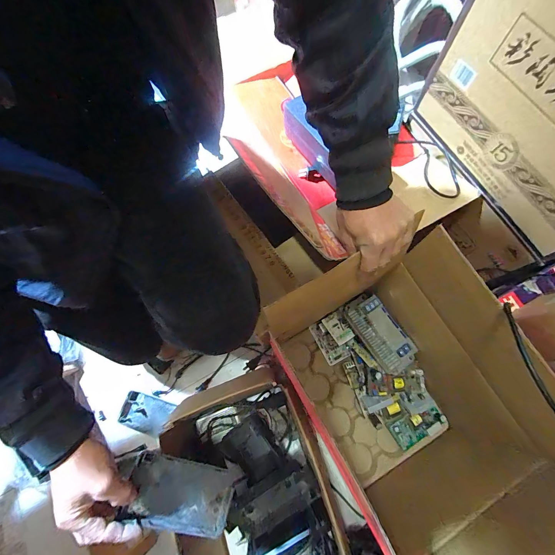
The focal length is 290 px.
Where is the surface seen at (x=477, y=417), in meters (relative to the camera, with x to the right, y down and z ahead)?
(0.363, 0.254, 0.529)

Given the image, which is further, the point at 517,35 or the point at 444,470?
the point at 444,470

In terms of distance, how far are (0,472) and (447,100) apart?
4.192 feet

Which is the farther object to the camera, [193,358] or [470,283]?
[193,358]

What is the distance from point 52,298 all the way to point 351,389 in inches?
24.99

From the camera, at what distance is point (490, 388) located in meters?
0.47

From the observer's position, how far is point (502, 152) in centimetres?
47.6

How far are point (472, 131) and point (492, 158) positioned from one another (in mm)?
60

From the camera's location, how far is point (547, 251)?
48.5 centimetres

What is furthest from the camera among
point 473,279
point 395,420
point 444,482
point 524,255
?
point 395,420

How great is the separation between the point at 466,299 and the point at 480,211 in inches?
10.20

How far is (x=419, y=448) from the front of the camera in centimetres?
65.4

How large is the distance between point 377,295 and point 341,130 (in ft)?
1.41

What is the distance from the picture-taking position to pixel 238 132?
0.61 meters

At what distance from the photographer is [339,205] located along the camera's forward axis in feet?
1.34

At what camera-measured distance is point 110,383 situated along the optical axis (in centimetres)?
69.2

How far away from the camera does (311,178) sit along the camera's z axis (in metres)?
0.60

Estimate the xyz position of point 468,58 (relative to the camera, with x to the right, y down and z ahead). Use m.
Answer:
(0.300, -0.344, 0.456)

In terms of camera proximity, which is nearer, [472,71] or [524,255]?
[472,71]

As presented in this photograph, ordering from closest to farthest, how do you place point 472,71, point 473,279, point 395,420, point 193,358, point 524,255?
point 473,279, point 472,71, point 524,255, point 395,420, point 193,358

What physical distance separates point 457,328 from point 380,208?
0.824 feet

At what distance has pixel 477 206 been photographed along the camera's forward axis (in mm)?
567

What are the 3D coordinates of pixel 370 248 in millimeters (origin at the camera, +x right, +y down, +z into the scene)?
(120, -37, 375)
